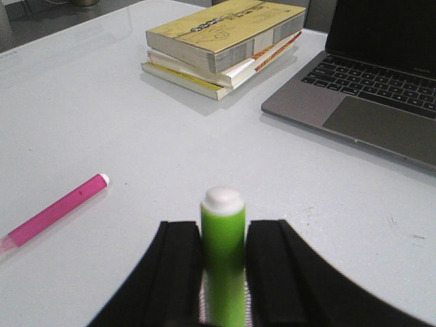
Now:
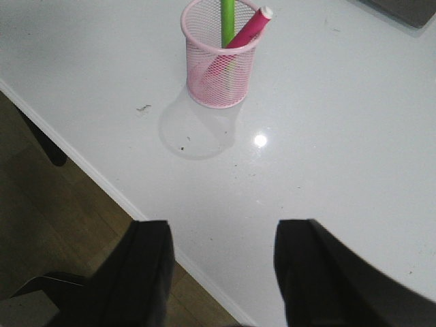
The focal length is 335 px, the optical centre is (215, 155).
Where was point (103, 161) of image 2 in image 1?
out of view
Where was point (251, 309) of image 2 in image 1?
out of view
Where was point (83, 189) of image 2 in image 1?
out of view
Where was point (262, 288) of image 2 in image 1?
out of view
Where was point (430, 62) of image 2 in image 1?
out of view
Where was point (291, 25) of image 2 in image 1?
[342, 240]
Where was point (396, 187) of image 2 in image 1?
out of view
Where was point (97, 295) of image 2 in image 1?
on the gripper
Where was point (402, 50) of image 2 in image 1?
out of view
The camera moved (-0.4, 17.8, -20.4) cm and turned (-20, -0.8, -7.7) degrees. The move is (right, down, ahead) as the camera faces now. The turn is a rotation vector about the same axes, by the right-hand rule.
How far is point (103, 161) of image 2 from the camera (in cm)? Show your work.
Match in image 1: out of view, so can't triangulate
Depth by eye ≈ 37.8 cm
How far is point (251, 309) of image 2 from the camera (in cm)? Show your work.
Match in image 1: out of view, so can't triangulate
Depth by eye ≈ 31.3 cm
